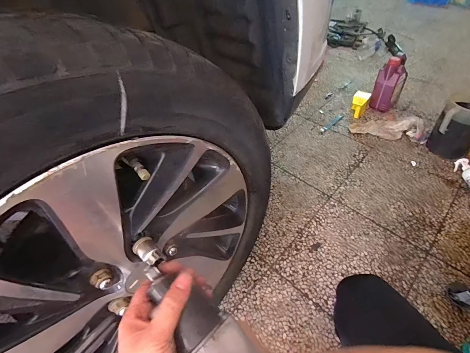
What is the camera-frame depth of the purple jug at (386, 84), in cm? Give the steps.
Edge pixels: (402, 54), (380, 112)
Physical span across the line of sight ~ 32.9 cm
Apparent span = sqrt((402 - 380)**2 + (112 - 54)**2) = 62 px
Focal length ~ 250 px
Distance = focal length * physical span / apparent span = 250 * 32.9 / 62 = 132.7 cm
